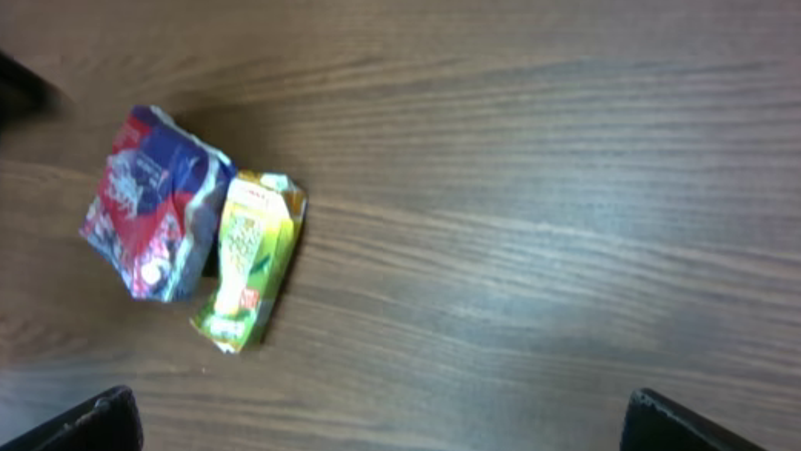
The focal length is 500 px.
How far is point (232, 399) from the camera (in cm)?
41.8
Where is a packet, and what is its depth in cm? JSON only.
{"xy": [265, 197], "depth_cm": 38.5}
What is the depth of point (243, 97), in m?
0.45
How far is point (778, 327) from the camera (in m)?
0.29
